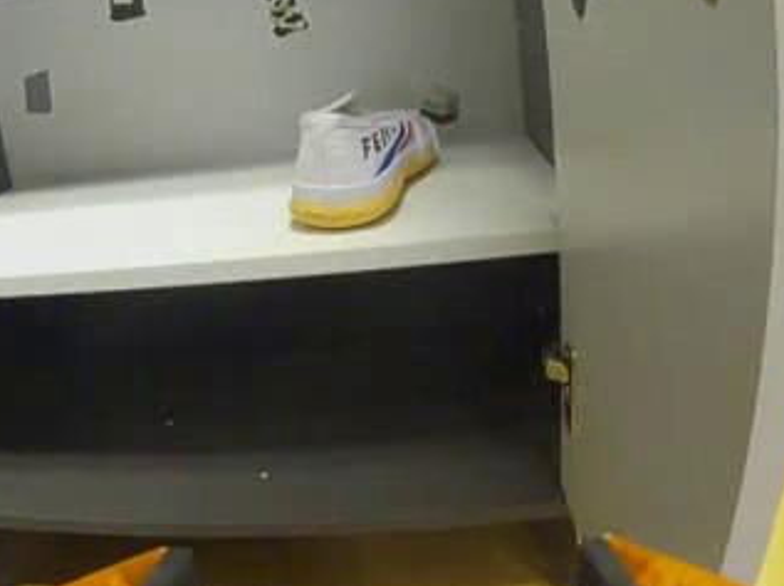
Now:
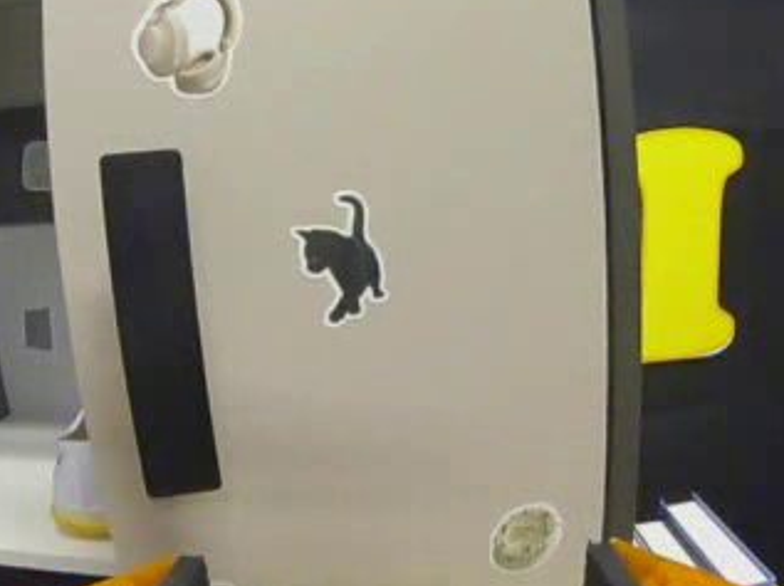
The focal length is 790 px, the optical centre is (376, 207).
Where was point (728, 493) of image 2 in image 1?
hidden
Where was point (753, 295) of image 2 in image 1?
hidden
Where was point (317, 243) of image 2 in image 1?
moved
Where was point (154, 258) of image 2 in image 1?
moved
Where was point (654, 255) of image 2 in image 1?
hidden
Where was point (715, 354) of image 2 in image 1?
hidden
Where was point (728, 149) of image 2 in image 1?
out of view
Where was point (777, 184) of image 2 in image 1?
out of view
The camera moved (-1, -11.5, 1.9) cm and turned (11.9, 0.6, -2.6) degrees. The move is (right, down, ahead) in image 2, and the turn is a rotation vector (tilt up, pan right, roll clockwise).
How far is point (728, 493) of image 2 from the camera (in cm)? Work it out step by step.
Match in image 1: hidden, so can't triangulate
Estimated depth: about 97.4 cm
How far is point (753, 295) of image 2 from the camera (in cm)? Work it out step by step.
Match in image 1: hidden, so can't triangulate
Estimated depth: about 95.3 cm
